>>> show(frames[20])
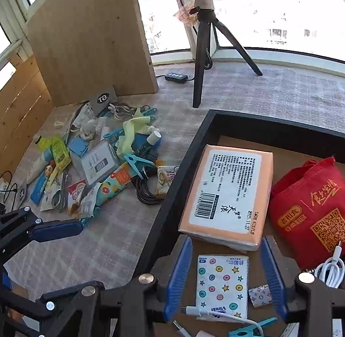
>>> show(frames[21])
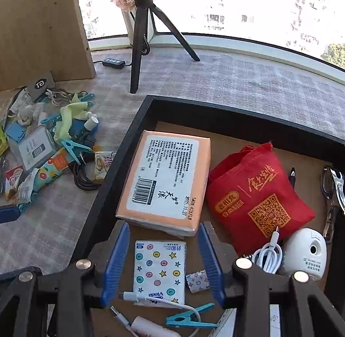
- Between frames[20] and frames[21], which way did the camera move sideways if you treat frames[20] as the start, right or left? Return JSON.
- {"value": "right"}
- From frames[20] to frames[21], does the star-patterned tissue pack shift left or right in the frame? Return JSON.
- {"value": "left"}
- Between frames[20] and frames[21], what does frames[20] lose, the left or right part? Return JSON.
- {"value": "right"}
